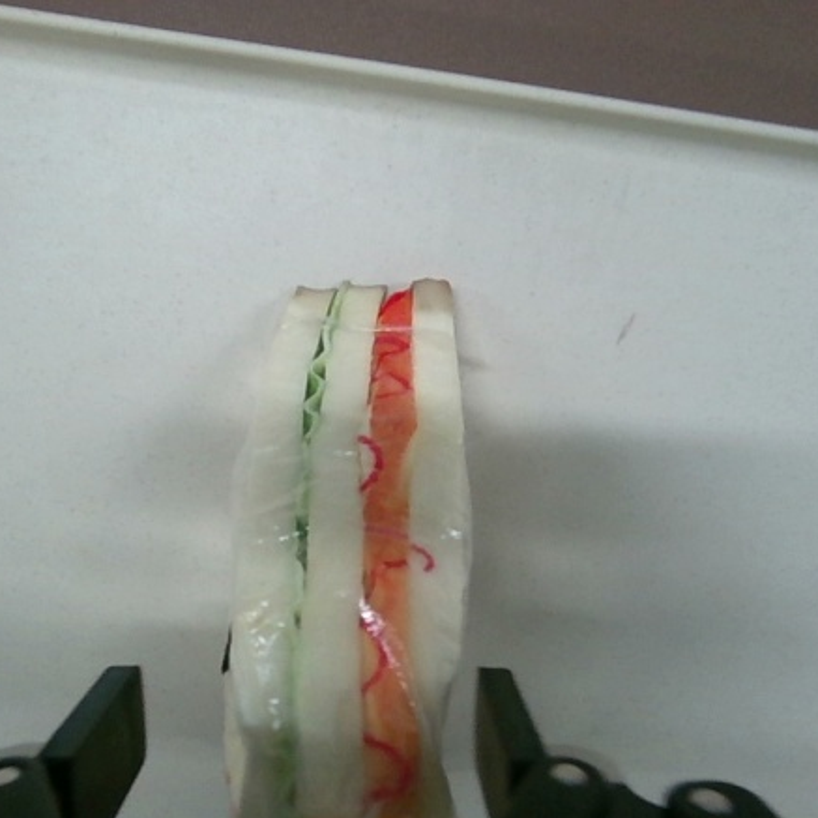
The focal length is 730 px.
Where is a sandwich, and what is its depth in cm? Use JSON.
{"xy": [354, 583], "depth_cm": 14.8}
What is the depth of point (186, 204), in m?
0.20
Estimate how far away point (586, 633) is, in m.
0.23
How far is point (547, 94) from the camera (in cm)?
19.6
